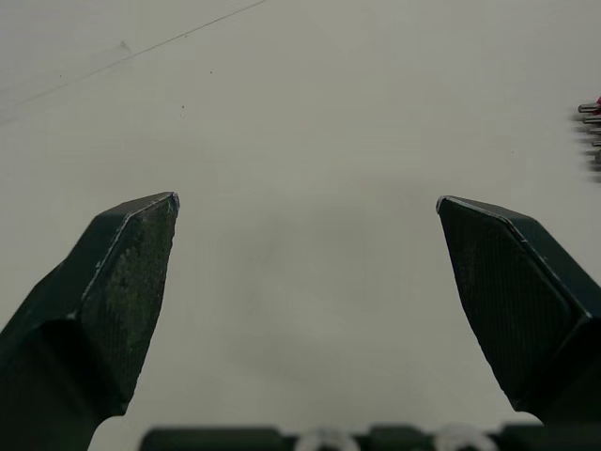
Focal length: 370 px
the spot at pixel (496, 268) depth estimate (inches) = 2.9
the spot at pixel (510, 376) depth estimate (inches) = 2.7
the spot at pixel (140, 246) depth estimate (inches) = 2.9
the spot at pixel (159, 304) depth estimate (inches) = 3.3
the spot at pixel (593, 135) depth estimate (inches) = 6.8
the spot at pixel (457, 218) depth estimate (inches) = 3.5
